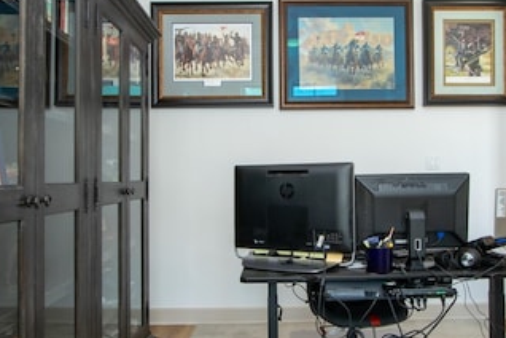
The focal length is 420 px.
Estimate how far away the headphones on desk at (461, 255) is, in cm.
206.7
